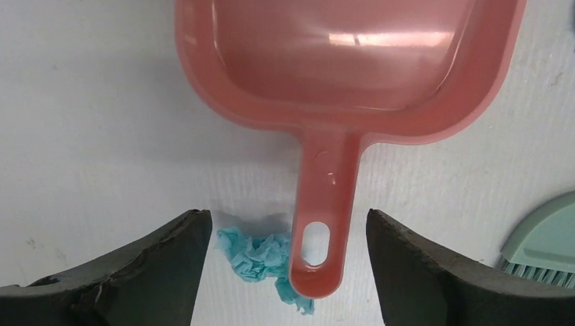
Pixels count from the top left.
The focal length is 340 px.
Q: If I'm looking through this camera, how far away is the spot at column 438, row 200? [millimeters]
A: 193mm
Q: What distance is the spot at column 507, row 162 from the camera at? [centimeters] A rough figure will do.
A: 18cm
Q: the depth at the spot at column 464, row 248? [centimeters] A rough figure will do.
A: 20cm
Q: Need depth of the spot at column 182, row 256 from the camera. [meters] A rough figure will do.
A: 0.12m
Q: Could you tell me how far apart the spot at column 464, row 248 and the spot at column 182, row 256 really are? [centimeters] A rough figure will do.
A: 17cm
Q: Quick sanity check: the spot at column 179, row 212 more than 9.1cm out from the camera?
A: Yes
